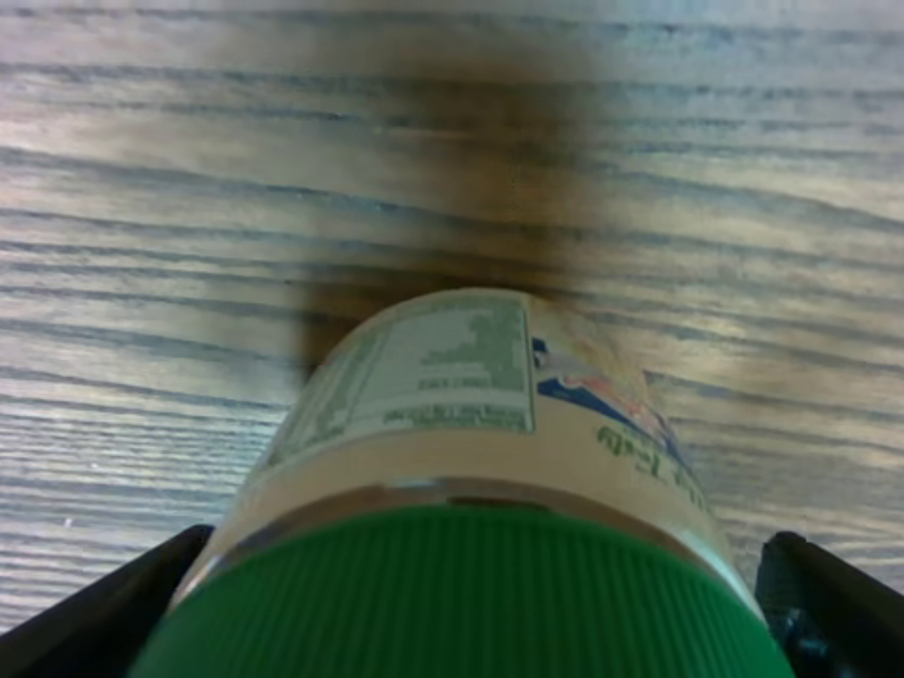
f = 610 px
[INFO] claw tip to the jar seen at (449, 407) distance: 4 cm.
